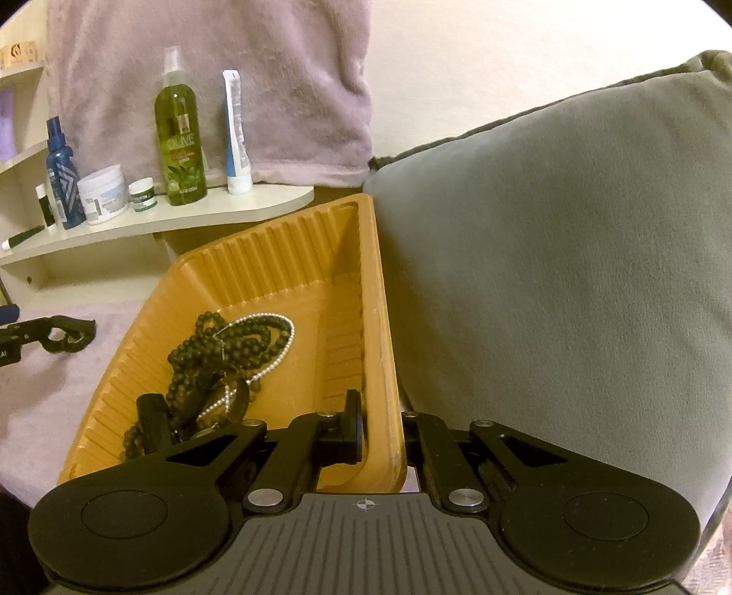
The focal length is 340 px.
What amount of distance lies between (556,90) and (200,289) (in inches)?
19.40

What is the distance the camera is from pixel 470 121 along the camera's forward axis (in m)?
0.365

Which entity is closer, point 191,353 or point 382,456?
point 382,456

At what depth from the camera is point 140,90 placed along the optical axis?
250 millimetres

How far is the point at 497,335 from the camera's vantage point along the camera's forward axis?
0.533 ft

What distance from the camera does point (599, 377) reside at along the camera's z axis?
121 mm

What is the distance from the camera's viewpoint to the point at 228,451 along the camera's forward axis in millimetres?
71

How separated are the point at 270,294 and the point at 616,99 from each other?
0.970ft

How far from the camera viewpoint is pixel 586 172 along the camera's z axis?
4.89 inches

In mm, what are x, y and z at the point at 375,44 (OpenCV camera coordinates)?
(6, -309, 296)

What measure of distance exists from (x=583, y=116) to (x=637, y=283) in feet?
0.298

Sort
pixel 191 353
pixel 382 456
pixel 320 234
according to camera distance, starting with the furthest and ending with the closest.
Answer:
pixel 320 234 > pixel 191 353 > pixel 382 456

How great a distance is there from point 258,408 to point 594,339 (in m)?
0.191

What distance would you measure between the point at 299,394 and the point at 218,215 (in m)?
0.196

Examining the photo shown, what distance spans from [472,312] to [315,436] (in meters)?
0.118

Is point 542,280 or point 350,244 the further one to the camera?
point 350,244

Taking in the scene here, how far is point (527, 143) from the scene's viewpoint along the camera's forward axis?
0.156 meters

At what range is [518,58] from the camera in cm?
30.8

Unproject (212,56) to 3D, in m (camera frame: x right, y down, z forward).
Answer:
(-0.163, -0.268, 0.248)

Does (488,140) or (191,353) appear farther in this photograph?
(191,353)

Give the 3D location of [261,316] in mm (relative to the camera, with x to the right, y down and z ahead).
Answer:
(-87, 0, 265)

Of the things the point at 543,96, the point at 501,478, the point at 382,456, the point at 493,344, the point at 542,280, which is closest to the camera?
the point at 501,478

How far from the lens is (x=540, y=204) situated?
0.145 m
